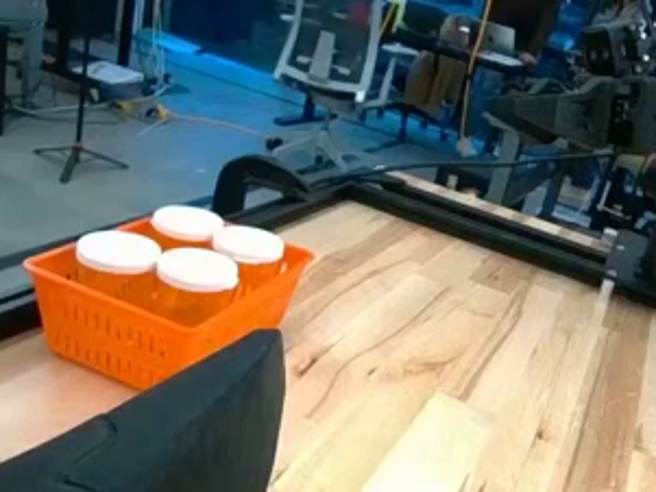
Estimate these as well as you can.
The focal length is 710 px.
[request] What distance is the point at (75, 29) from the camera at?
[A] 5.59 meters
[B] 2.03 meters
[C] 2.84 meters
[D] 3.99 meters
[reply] [D]
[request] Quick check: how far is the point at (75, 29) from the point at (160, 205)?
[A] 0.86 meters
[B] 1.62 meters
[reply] [B]
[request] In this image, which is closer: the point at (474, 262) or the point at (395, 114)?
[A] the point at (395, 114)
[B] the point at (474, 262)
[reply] [B]
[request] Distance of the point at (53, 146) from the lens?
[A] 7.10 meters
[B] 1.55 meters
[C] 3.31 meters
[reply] [C]
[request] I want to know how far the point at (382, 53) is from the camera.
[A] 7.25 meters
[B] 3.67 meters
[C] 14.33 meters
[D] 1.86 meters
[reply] [B]
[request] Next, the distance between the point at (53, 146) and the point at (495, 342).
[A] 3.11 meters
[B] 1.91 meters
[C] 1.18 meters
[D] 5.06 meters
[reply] [A]
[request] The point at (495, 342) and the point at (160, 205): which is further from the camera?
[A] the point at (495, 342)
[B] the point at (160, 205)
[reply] [B]
